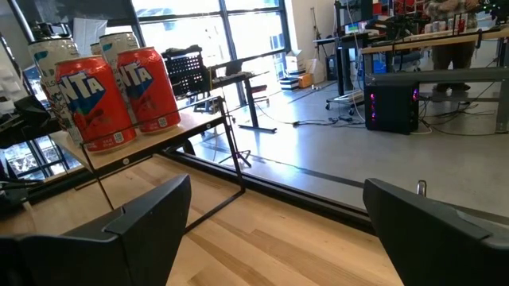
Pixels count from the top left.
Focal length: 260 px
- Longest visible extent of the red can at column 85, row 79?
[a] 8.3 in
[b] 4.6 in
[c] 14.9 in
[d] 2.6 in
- [b] 4.6 in
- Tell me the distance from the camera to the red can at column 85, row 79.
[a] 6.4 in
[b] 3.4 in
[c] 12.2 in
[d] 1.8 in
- [c] 12.2 in
